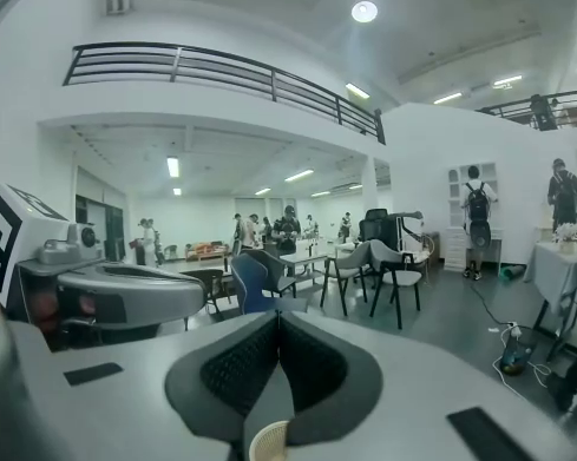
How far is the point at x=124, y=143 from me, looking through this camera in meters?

2.24 meters

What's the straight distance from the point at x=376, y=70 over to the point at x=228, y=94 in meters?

5.53 meters

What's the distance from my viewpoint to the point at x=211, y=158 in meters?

3.62 meters

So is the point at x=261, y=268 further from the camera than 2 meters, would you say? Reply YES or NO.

NO

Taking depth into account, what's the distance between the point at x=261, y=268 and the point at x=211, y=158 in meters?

3.23 meters

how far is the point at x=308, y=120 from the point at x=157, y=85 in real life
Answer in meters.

2.26 meters

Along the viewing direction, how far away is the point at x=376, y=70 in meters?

4.23 meters

